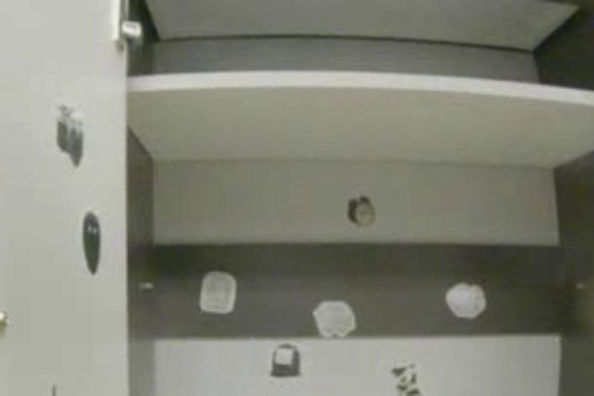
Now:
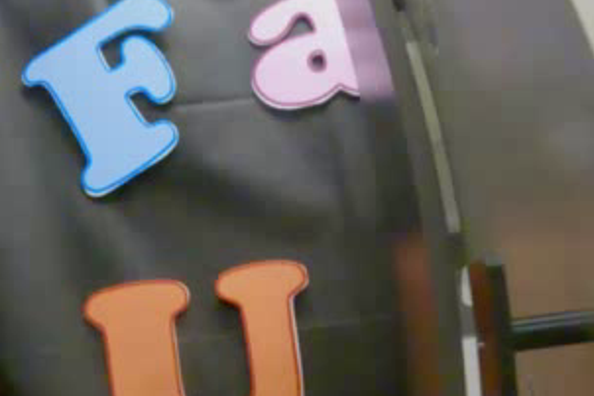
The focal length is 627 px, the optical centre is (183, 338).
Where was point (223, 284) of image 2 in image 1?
hidden
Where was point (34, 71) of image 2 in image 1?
out of view
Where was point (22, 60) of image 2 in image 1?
out of view
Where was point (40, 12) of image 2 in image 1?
out of view
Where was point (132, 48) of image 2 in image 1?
out of view
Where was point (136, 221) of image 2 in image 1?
out of view
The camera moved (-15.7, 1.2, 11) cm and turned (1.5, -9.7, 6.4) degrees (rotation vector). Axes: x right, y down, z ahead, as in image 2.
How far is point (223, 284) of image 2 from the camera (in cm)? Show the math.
In image 1: hidden, so can't triangulate
Depth by eye ≈ 92.7 cm
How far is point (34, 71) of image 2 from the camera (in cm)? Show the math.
In image 1: out of view, so can't triangulate
Depth by eye ≈ 90.9 cm
